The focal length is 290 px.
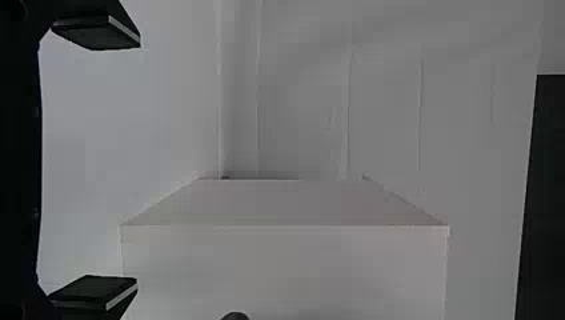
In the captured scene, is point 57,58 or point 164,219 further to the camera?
point 164,219

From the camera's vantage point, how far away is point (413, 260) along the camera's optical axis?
0.351 m

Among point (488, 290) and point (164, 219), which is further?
point (488, 290)

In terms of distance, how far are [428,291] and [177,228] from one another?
32.0cm

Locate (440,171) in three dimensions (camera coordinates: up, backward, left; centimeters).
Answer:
(-3.0, -93.2, -51.7)

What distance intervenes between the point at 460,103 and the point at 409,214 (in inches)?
27.79

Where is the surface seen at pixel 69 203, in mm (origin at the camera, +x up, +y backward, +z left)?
(-40, -273, 203)

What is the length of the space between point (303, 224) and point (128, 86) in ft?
0.949

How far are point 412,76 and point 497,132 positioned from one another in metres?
0.335

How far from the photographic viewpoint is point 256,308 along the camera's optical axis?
1.183ft

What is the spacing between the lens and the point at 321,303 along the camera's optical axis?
0.359 m

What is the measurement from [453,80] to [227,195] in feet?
2.707

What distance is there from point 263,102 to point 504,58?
2.559 feet

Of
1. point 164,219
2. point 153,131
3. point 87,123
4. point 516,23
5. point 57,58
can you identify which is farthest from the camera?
point 516,23

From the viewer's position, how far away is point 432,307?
1.173 ft

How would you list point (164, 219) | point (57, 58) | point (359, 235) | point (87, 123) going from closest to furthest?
point (57, 58)
point (87, 123)
point (359, 235)
point (164, 219)

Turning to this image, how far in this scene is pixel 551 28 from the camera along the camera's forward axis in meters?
0.910

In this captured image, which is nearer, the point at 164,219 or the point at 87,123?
the point at 87,123

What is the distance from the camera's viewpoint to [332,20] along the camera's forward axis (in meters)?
0.892

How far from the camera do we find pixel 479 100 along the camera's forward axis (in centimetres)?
91.6

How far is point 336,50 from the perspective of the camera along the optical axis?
0.902 m

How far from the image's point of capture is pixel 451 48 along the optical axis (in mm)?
902

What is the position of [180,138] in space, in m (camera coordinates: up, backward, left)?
(0.047, -0.563, 0.198)
